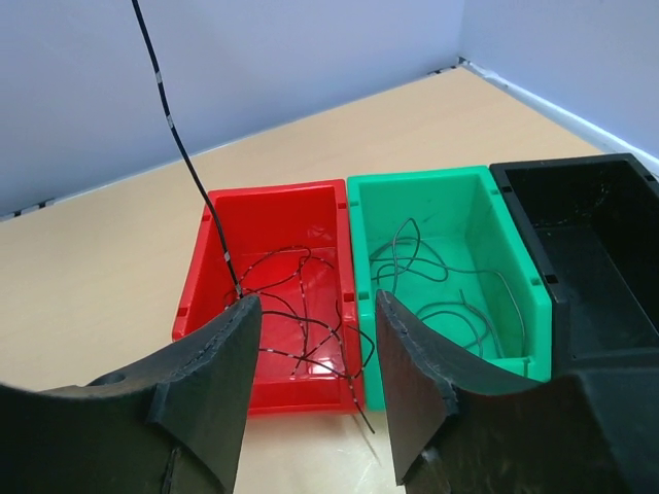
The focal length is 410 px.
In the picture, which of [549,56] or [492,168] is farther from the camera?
[549,56]

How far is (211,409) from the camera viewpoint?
0.088 metres

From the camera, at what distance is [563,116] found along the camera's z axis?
0.527 metres

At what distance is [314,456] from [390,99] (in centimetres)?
48.0

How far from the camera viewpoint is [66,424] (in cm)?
4.6

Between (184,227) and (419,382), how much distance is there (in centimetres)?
41.0

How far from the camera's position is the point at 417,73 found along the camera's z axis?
0.665 meters

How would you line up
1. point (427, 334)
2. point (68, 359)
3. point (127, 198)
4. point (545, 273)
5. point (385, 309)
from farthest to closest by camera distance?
point (127, 198)
point (68, 359)
point (545, 273)
point (385, 309)
point (427, 334)

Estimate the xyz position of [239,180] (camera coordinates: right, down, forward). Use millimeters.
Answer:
(-110, -83, 487)

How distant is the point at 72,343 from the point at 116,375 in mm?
341

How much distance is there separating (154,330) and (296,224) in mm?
156

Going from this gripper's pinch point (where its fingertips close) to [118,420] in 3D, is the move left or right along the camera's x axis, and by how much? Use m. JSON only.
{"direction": "left", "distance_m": 0.022}

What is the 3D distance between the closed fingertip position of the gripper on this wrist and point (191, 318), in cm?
15.5

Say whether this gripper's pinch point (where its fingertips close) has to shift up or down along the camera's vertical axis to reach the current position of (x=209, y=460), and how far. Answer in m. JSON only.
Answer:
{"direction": "down", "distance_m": 0.026}

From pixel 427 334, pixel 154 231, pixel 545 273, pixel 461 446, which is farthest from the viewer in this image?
pixel 154 231

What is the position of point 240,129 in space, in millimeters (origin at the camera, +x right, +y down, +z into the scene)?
(-133, -176, 591)

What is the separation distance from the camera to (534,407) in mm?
39

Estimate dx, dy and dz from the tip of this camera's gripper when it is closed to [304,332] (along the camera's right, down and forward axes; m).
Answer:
(-0.017, 0.050, 0.188)

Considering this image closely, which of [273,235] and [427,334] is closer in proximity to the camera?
[427,334]

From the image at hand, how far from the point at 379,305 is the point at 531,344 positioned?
0.582 feet

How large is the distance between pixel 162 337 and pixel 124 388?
0.316m

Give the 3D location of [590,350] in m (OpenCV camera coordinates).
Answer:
(0.197, 0.077, 0.306)

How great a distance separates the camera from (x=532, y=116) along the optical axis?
0.523 metres

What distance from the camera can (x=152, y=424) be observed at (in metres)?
0.060

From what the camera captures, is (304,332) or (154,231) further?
(154,231)

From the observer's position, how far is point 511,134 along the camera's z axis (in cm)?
50.1

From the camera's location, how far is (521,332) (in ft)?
0.911
